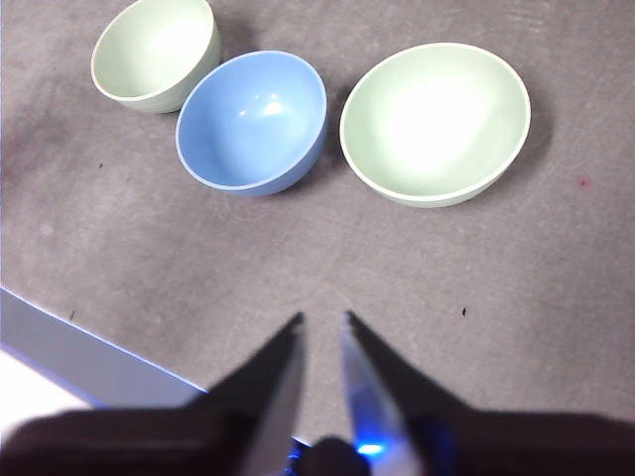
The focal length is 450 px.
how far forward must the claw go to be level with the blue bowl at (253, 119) 33.1 centimetres
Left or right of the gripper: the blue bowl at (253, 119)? left
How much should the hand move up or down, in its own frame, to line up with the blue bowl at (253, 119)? up 2.1 centimetres
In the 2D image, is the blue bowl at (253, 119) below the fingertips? no
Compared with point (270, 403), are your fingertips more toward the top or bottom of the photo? top
